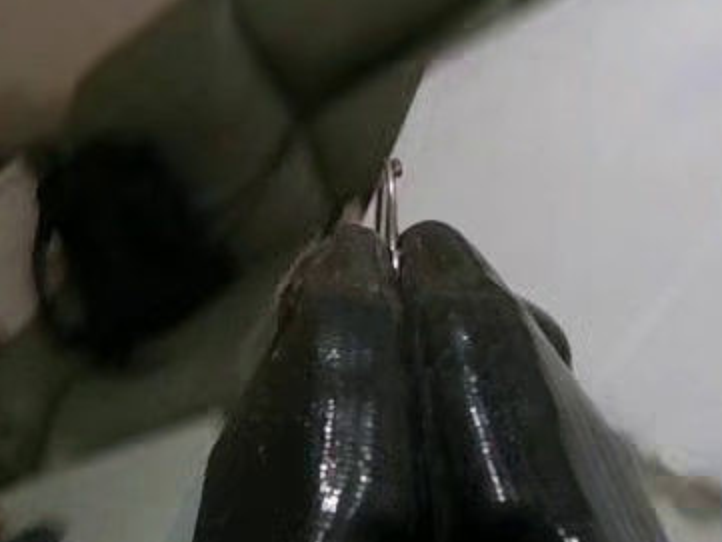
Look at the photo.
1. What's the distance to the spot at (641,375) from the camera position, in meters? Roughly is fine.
Approximately 0.28 m.
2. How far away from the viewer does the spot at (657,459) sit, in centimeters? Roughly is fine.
25 cm or so.
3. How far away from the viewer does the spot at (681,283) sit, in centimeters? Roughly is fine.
The camera is 31 cm from the spot at (681,283).
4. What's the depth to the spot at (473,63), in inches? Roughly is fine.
Maybe 28 in.
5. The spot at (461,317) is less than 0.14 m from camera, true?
yes
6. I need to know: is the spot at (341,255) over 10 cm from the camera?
no
